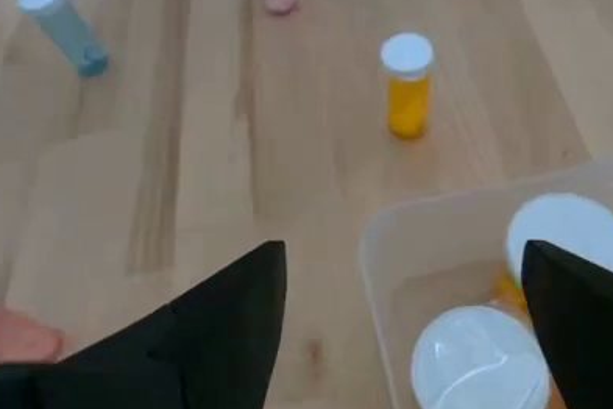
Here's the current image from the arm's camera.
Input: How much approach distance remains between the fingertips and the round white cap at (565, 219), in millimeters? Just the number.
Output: 76
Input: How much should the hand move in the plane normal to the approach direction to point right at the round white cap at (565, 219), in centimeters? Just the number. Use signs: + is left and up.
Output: -6.8, -2.7
